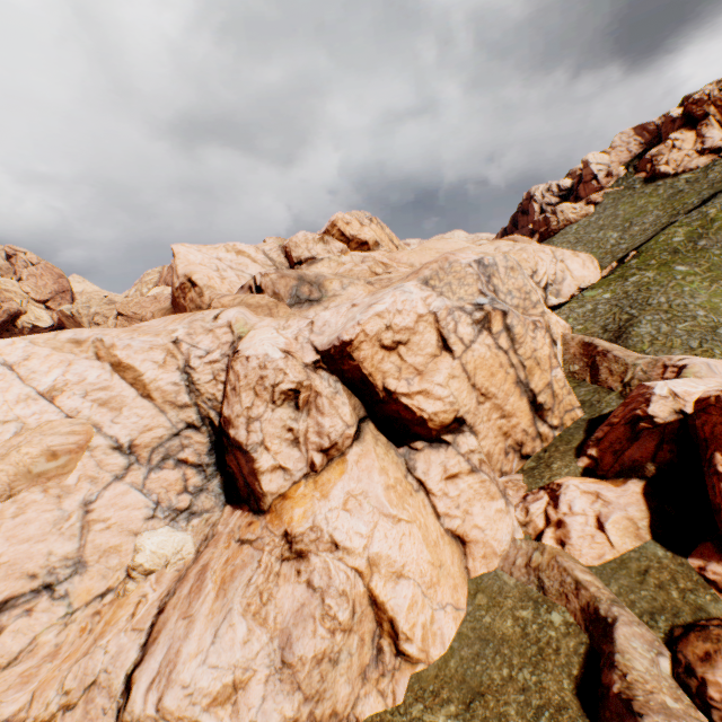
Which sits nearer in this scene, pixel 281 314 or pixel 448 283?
pixel 448 283

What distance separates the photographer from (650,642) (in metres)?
13.5

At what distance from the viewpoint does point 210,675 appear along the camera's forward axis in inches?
574

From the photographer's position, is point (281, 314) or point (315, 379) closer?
point (315, 379)

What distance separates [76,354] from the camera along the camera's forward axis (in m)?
25.4

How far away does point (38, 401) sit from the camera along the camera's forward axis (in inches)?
922

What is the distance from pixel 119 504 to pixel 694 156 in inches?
3878

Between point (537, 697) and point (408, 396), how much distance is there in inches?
546

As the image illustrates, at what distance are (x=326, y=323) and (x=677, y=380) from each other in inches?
937

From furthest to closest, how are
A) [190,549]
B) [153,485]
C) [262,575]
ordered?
[153,485]
[190,549]
[262,575]

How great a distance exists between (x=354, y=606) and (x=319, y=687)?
3.07 metres

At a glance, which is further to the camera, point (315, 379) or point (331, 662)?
point (315, 379)

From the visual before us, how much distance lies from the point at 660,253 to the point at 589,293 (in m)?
9.27

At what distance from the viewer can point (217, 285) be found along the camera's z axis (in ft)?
115

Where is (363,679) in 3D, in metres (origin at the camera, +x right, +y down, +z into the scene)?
(0.12, 13.62, 15.43)

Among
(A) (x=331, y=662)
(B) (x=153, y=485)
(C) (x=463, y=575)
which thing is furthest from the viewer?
(B) (x=153, y=485)

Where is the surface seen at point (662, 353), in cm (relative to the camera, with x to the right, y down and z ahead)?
(2469, -60, 2953)

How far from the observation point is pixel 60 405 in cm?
2386

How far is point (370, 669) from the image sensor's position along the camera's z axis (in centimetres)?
1562

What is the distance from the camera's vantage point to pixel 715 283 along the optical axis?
113 feet

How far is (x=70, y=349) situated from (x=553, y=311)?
4616 cm

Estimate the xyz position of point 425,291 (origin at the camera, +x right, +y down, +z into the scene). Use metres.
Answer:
(4.54, -4.86, 25.27)

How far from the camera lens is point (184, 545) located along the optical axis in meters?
22.8
